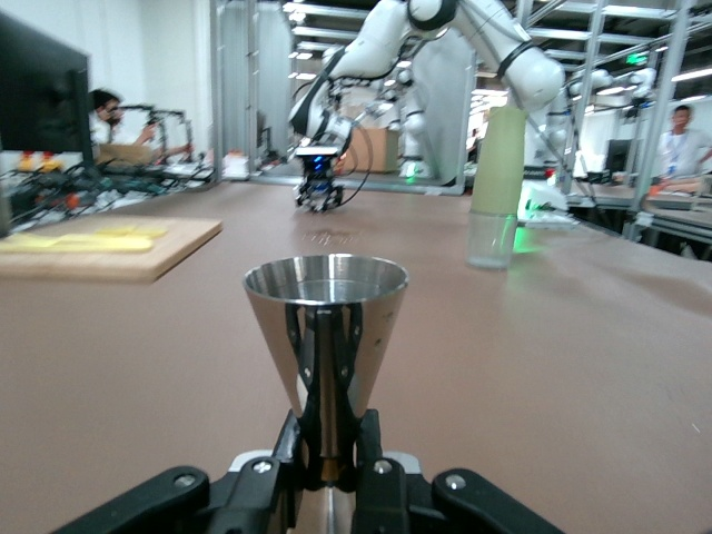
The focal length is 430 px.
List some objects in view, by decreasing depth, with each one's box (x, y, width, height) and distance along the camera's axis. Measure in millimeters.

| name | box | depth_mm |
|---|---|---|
| black monitor | [0, 11, 93, 156] | 1164 |
| wooden cutting board | [0, 214, 221, 69] | 653 |
| yellow plastic object | [95, 226, 72, 13] | 637 |
| yellow plastic object | [0, 233, 154, 20] | 556 |

